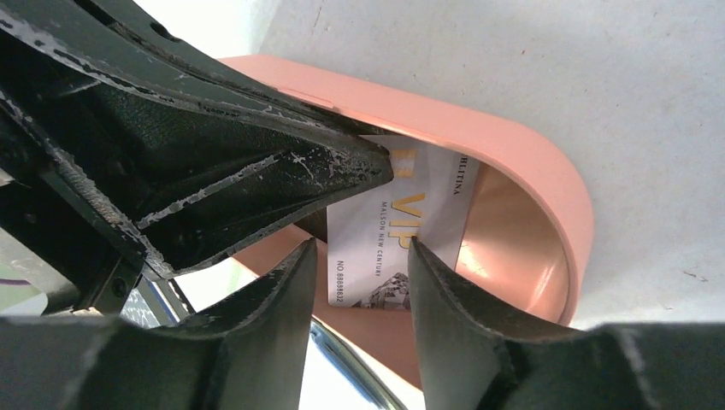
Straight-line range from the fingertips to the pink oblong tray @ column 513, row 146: 7.2 centimeters.
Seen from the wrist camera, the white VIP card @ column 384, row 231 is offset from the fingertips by 0.9 centimeters right.
